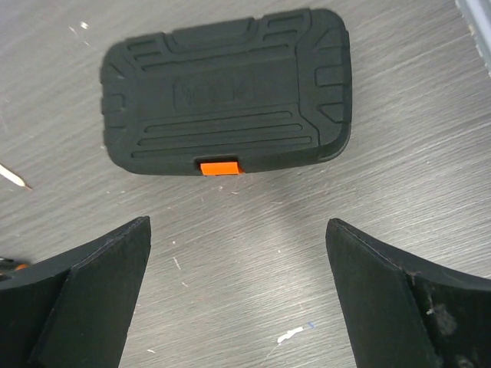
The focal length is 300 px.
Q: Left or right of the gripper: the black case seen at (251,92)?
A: right
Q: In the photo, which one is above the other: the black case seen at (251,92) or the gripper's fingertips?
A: the black case seen at (251,92)
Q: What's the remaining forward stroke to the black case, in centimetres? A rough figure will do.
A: 16
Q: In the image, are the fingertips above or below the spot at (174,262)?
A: above
